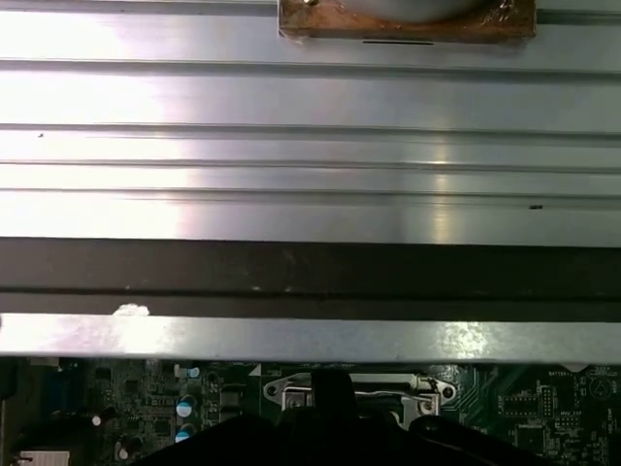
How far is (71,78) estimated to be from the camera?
23.6 centimetres

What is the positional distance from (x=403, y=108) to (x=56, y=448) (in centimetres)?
25.6

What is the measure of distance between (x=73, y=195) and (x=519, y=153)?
279 mm

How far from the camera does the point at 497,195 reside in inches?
9.62

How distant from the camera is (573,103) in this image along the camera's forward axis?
0.788 feet

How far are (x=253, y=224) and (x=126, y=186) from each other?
8.2cm

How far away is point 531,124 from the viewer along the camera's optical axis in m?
0.240

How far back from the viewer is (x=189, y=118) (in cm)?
23.6

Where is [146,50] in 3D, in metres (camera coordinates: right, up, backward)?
(-0.101, 0.115, -0.236)

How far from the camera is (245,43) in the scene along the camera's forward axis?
9.35 inches

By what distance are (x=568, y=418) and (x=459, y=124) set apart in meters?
0.178

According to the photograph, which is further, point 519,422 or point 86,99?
point 86,99

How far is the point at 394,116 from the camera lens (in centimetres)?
23.8

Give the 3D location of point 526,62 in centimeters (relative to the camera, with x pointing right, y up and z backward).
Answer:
(13.7, 11.0, -24.0)

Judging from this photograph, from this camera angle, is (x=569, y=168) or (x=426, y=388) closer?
(x=426, y=388)

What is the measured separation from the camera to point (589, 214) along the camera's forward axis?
24.5 cm

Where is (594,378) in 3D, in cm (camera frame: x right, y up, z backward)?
(15.6, -7.7, -20.8)

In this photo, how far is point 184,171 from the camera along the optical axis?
239 millimetres

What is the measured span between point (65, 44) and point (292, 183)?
16.5 cm

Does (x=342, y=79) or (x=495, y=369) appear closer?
(x=495, y=369)

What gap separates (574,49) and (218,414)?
0.996ft
